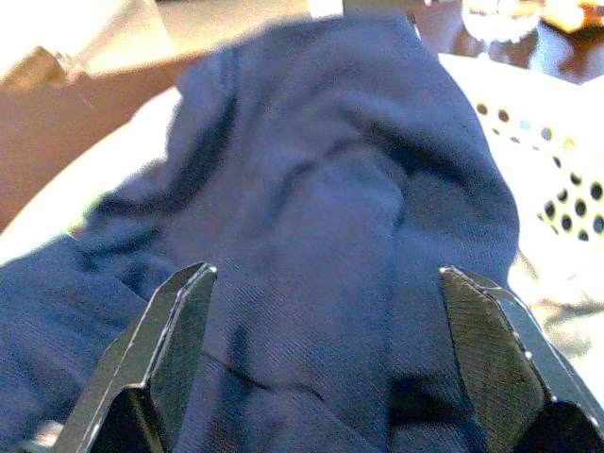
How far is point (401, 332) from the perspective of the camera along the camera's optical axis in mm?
105

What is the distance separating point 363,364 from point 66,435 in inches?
2.55

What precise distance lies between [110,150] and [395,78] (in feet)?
0.478

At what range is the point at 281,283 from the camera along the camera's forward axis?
0.122 meters

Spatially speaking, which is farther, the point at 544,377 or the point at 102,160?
the point at 102,160

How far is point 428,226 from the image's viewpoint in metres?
0.139

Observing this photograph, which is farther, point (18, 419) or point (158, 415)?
point (18, 419)

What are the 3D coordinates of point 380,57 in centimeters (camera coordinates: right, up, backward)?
(3.3, 7.3, -16.6)

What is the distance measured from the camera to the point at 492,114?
189 millimetres

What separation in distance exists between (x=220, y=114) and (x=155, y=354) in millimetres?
141

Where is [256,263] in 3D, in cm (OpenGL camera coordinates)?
(-1.7, -1.3, -13.6)

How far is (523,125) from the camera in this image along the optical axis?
182 mm

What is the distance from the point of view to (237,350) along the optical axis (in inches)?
4.71

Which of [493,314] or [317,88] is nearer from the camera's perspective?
[493,314]

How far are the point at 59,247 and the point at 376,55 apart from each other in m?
0.158

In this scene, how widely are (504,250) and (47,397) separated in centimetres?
15.4

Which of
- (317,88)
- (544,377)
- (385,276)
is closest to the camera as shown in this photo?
(544,377)

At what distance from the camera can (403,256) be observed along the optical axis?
0.123 m

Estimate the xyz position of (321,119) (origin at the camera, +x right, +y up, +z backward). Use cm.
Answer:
(0.7, 4.6, -16.6)

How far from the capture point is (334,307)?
10.6 centimetres

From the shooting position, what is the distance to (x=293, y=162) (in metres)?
0.163

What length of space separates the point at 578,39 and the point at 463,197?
0.357 m

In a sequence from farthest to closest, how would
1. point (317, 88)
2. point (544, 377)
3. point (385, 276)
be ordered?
1. point (317, 88)
2. point (385, 276)
3. point (544, 377)
